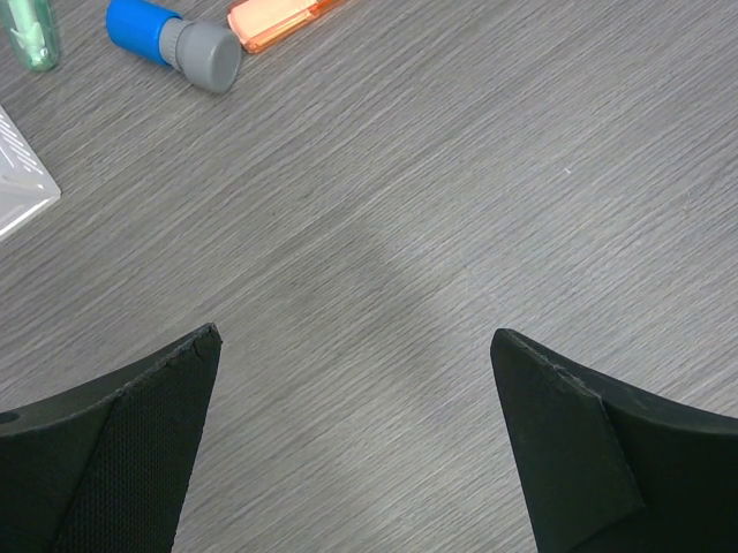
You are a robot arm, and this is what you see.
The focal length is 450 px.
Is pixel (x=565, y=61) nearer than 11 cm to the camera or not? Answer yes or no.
No
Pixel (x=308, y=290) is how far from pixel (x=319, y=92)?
11.2 cm
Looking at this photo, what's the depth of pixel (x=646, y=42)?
25.1 cm
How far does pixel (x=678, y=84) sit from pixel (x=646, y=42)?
3.0 cm
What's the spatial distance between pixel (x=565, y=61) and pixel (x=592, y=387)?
22.4 cm
